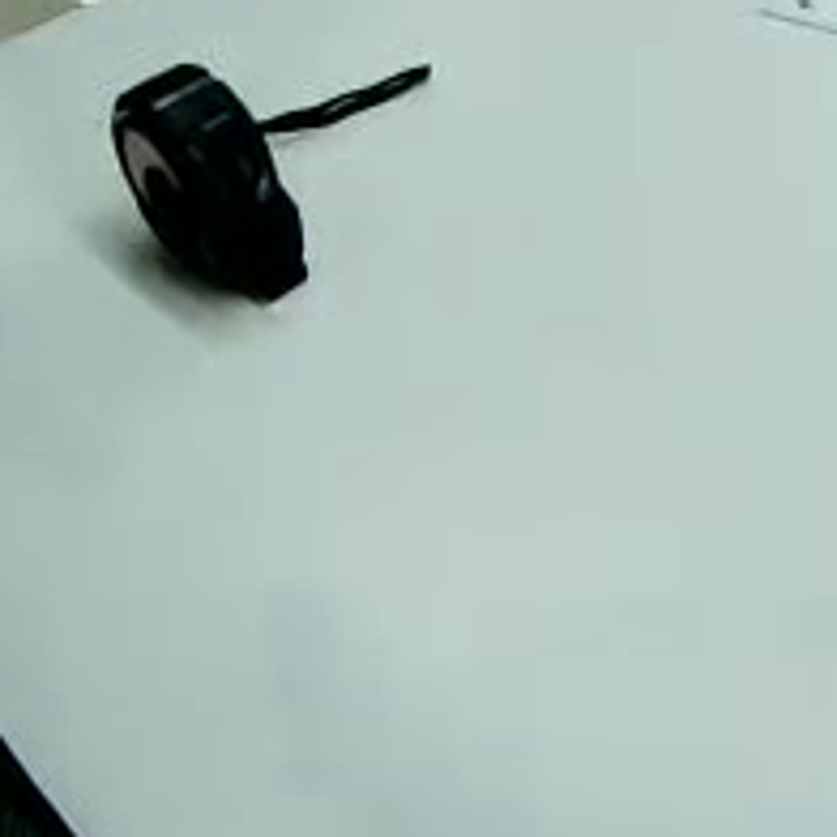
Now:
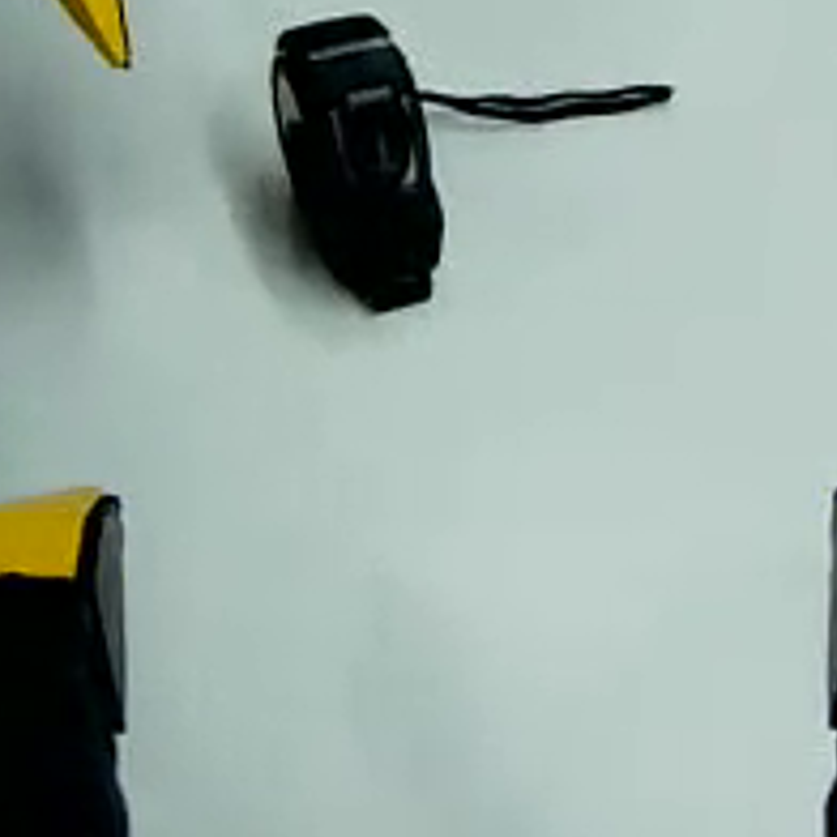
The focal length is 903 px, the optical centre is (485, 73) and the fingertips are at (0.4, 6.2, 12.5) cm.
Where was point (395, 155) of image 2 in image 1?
[252, 167]
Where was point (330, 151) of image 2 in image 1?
[198, 178]
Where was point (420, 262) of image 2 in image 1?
[294, 254]
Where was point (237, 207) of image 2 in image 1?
[110, 260]
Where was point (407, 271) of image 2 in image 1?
[287, 263]
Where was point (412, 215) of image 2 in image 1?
[273, 217]
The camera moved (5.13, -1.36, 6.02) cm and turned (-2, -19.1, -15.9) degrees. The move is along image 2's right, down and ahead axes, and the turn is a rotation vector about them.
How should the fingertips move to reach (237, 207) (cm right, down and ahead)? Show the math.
Match in image 1: (110, 260)
Lens distortion: too large to triangulate
Depth: about 37.2 cm
Right of the camera: about -10.6 cm
Down from the camera: about 5.7 cm
From the fingertips = (right, down, depth) - fingertips = (-10.6, 5.7, 37.2) - (0.4, 6.2, 12.5) = (-11.0, -0.5, 24.7) cm
If I closed now, would that point be between the fingertips? no
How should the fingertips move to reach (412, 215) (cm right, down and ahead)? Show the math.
Match in image 1: (273, 217)
Lens distortion: small
With the camera's turn undone = (273, 217) rotated by (2, 19.1, 15.9) degrees = (549, 161)
Shift in x = 549 - 412 = 137 px
Pixels from centre = 549 - 485 = 64 px
Depth = (focal length * move right - pixels from centre * move ahead) / shift = (903 * 5.13 - 64 * 6.02) / 137 = (4632.39 - 385.28) / 137 = 4247.11 / 137 = 31.0 cm
Right of the camera = (x - centre x) * depth / focal length = (412 - 485) * 31.0 / 903 = -2.5 cm
Down from the camera = (y - centre y) * depth / focal length = (215 - 73) * 31.0 / 903 = 4.9 cm
From the fingertips = (right, down, depth) - fingertips = (-2.5, 4.9, 31.0) - (0.4, 6.2, 12.5) = (-2.9, -1.3, 18.5) cm
If I closed now, would that point be between the fingertips? no
